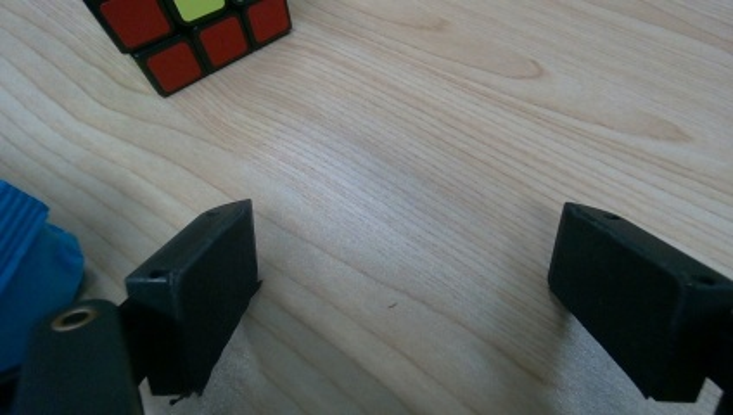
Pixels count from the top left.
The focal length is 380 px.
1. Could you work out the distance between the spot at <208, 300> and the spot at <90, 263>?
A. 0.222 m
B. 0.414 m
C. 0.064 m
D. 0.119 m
C
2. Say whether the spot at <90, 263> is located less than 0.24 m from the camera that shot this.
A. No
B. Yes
B
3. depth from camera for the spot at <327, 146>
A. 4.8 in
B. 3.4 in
A
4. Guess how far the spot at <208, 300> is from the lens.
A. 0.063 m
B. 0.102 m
A
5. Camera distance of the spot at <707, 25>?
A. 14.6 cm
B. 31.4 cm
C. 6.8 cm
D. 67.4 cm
A
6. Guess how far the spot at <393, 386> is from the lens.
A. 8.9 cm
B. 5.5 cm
A
